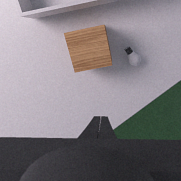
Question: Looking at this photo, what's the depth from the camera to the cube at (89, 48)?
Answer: 9.4 in

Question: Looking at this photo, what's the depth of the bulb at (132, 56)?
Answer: 10.8 in

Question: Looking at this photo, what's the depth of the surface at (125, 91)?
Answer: 12.4 in

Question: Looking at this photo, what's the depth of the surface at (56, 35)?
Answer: 11.7 in

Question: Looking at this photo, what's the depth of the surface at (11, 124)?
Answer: 14.5 in

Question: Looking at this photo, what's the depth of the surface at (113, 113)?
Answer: 13.2 in

